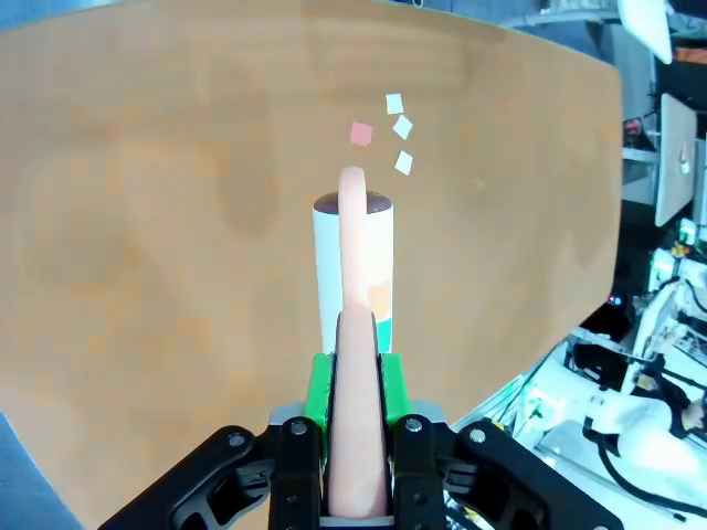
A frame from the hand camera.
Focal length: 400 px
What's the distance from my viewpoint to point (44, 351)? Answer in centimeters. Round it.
26 centimeters

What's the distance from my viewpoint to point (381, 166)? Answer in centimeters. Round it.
40 centimeters

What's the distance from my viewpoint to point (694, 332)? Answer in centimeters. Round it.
311 centimeters

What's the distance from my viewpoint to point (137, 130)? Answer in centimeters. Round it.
26 centimeters

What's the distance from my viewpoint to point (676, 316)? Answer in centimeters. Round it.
208 centimeters

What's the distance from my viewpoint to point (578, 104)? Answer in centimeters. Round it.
60 centimeters

